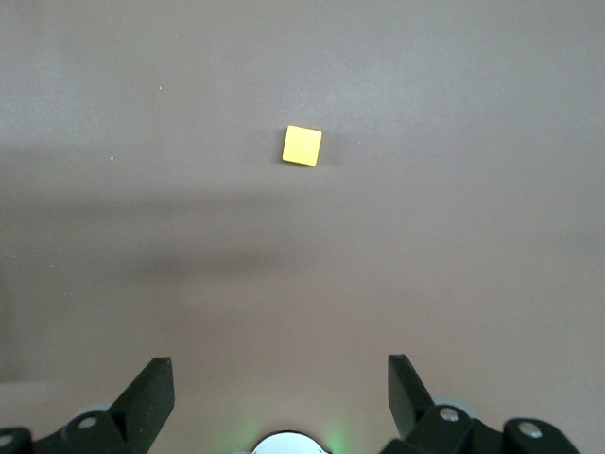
Looking at the point at (x=113, y=24) and the point at (x=505, y=375), the one further back is the point at (x=505, y=375).
Depth-wise, the point at (x=165, y=429) exceeds the point at (x=44, y=71) by 145 millimeters.
The estimated depth of the point at (x=333, y=312) from the camera is 641 millimeters.
The distance of the point at (x=333, y=312) from the point at (x=44, y=71) is about 594 millimeters.
